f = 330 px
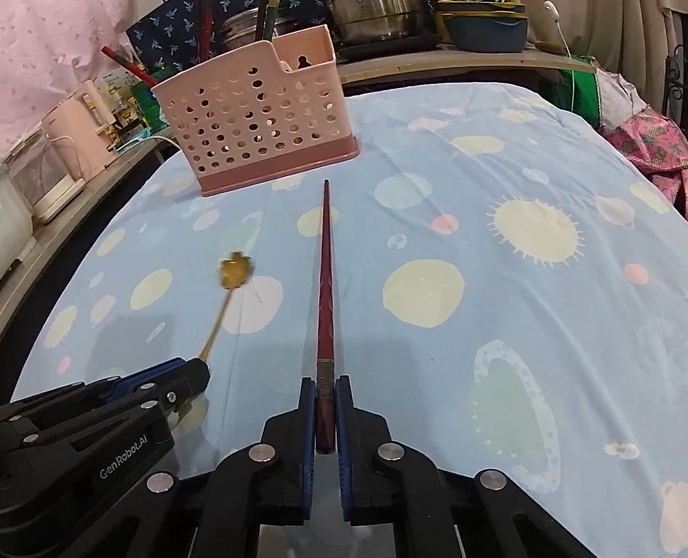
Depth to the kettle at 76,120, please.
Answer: About 21.5 inches.
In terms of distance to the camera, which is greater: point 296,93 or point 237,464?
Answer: Point 296,93.
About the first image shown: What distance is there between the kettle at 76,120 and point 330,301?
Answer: About 33.9 inches.
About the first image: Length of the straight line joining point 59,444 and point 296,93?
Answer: About 12.4 inches.
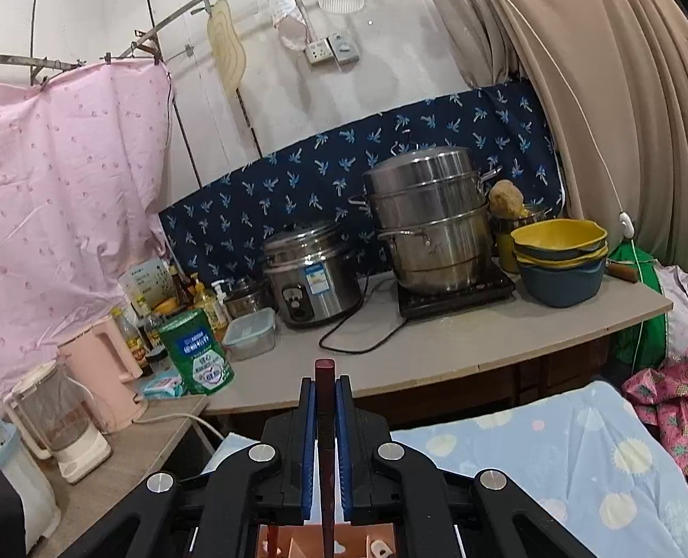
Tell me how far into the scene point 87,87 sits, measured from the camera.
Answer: About 29.2 inches.
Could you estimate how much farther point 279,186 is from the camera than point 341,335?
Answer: About 10.5 inches.
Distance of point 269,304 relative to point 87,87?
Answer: About 42.1 inches.
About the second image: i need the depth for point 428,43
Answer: About 37.7 inches.
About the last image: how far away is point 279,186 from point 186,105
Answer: About 23.1 inches.
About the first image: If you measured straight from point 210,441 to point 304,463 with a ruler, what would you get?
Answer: About 3.8 inches.
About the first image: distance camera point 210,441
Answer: About 5.6 inches.
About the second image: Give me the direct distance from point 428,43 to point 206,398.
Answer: About 52.3 inches.
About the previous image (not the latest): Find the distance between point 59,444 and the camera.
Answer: About 2.3 inches.
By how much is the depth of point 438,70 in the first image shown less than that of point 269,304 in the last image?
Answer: 19.1 inches.
